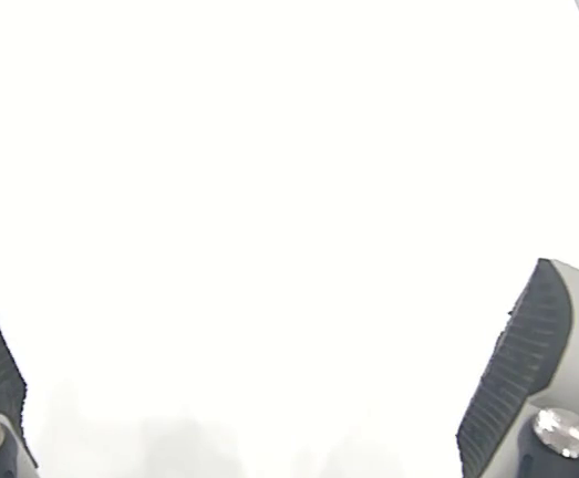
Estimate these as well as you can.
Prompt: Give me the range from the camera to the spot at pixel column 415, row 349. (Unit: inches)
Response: around 8.4 inches

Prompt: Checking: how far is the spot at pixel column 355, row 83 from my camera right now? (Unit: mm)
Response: around 292 millimeters

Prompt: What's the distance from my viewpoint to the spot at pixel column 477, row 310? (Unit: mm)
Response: around 228 millimeters

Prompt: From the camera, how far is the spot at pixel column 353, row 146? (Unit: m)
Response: around 0.266 meters

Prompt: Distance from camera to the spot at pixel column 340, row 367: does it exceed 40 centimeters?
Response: no

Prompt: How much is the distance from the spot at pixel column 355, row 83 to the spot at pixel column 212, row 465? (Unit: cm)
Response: around 20.4 centimeters

